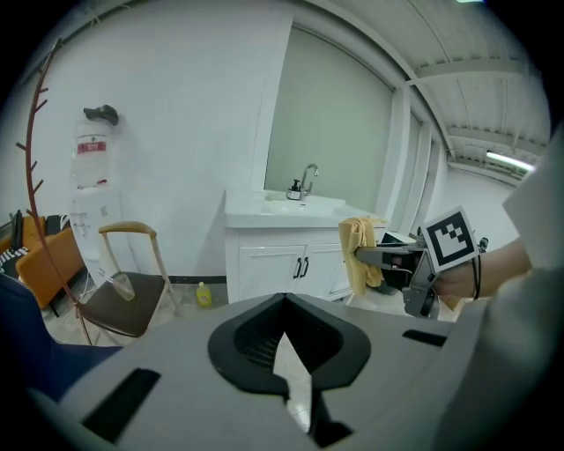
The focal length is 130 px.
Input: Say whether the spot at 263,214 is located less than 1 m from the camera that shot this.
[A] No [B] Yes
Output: [B]
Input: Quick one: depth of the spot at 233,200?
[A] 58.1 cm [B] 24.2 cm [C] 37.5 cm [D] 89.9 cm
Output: [A]
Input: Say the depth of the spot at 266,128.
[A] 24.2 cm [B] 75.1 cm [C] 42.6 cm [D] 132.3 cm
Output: [B]
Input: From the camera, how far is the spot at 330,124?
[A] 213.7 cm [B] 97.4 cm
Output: [B]
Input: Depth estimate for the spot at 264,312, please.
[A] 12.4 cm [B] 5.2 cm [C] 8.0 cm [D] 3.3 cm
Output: [C]
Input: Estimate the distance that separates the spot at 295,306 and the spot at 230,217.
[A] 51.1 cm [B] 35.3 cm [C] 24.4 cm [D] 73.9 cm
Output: [B]
